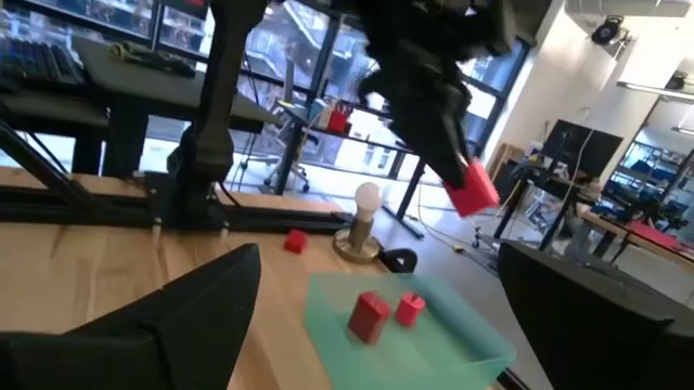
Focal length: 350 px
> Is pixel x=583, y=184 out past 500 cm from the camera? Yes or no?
no
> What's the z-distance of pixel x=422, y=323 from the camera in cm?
58.7
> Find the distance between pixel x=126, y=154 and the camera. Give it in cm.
84.2
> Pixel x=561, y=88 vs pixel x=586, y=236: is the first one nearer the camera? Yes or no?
no
